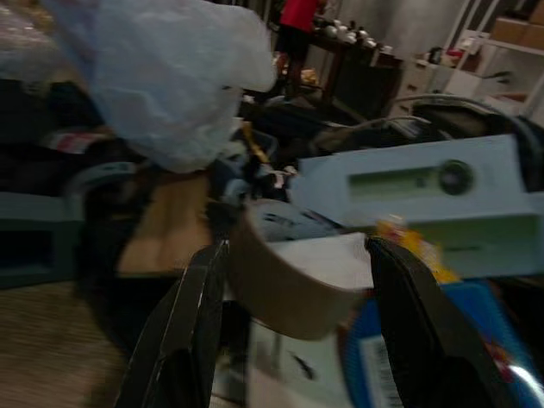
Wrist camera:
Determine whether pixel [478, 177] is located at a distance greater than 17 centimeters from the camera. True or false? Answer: True.
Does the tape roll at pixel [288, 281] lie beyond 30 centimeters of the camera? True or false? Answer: False.
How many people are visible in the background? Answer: There is one person visible in the background.
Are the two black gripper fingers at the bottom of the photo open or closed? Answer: Open, spread apart
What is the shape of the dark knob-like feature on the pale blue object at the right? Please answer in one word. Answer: Round
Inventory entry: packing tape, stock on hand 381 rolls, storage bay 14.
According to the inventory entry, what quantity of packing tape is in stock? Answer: 381 rolls
